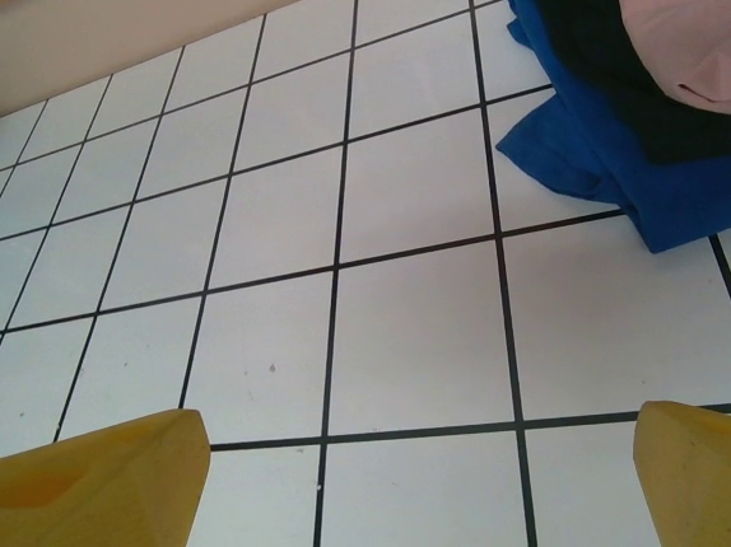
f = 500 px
How far is the dusty pink t-shirt at pixel (726, 26) from the fingertips, broken down into sideways, up-down and forward-back?
[A] left by 5 inches, down by 2 inches, forward by 6 inches
[B] right by 5 inches, up by 2 inches, forward by 6 inches
[C] right by 5 inches, down by 2 inches, forward by 6 inches
[D] left by 5 inches, up by 2 inches, forward by 6 inches
=> B
lateral delta fingertips to the blue t-shirt at pixel (662, 197)
[A] left by 4 inches
[B] right by 4 inches
=> B
How far does the hand have to reach forward to get level with the black t-shirt at pixel (586, 51)?
[A] 9 inches
[B] 6 inches
=> A
Vertical misalignment, gripper frame, to the black t-shirt at pixel (586, 51): how much and which way?
[A] up by 2 inches
[B] down by 2 inches
=> A
With respect to the gripper, is the black t-shirt at pixel (586, 51) located on the left or on the right?
[A] right
[B] left
=> A
Along the approach vector, what's the offset from the TCP to the blue t-shirt at pixel (662, 197)?
[A] 6 inches
[B] 1 inch
[C] 3 inches
[D] 12 inches
=> A
